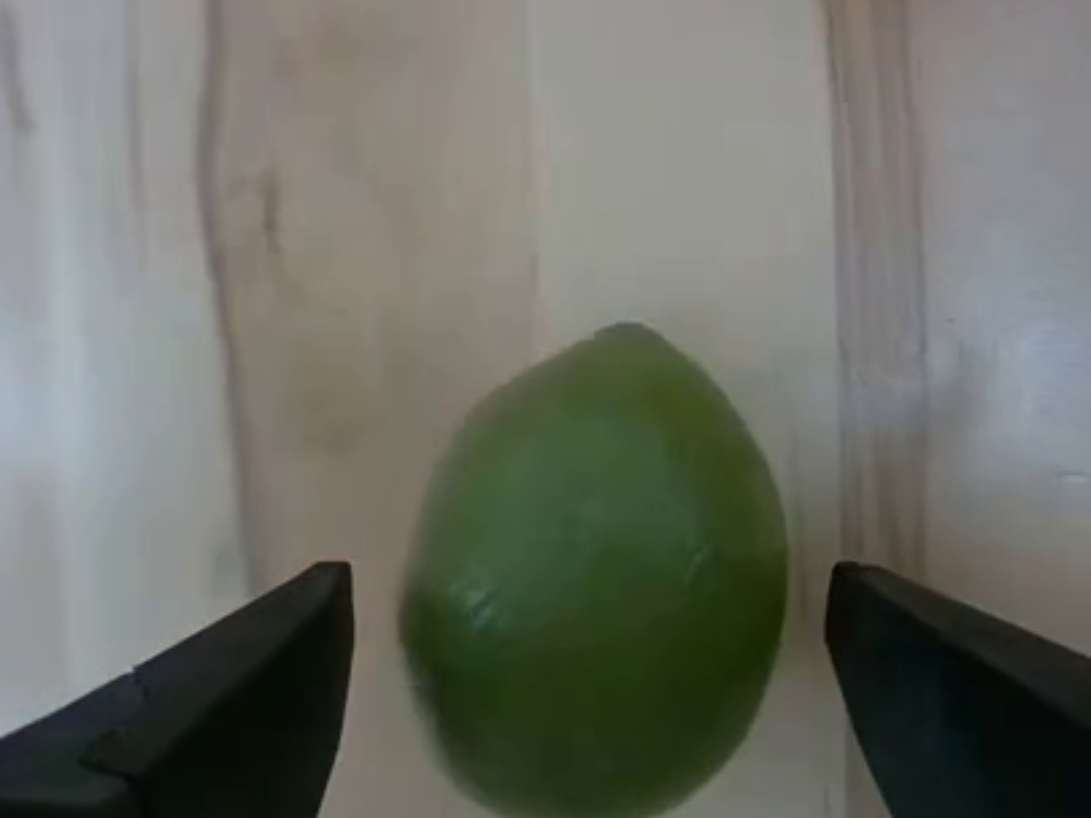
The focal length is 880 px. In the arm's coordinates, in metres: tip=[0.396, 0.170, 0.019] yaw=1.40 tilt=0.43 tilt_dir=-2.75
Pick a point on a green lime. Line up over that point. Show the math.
Green lime: pixel (595, 579)
Where the gripper would land: (596, 597)
Error right in the image ≈ 0.001 m
Error up in the image ≈ 0.004 m
Image right, in the arm's axes = (cos(yaw), sin(yaw)) = (cos(1.40), sin(1.40)) = (0.170, 0.985)
Image up, in the arm's axes = (-sin(yaw), cos(yaw)) = (-0.985, 0.170)
Move = error right × image right + error up × image up = 0.001 × (0.170, 0.985) + 0.004 × (-0.985, 0.170) = (-0.004, 0.002) m
Goal = tip + move = (0.396, 0.170) + (-0.004, 0.002) = (0.392, 0.172) m
Length of the move = √((-0.004)² + 0.002²) = 0.004 m
Already lined up (within 0.02 m)? 0.004 < 0.02, so yes
